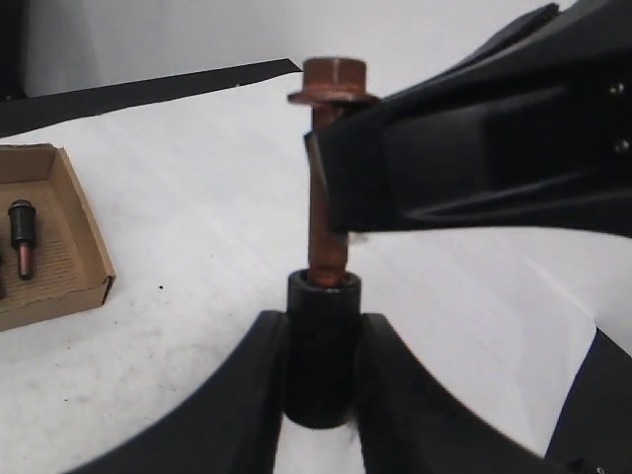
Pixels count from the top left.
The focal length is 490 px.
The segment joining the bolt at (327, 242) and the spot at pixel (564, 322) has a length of 64.6 centimeters.
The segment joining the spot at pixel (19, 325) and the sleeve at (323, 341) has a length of 34.3 centimeters.
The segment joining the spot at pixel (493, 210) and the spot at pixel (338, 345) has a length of 4.4 centimeters.
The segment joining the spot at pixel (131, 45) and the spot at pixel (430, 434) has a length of 117.8 centimeters.
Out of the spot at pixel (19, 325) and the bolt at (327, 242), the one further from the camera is the spot at pixel (19, 325).
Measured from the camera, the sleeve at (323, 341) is 10.9 centimeters away.
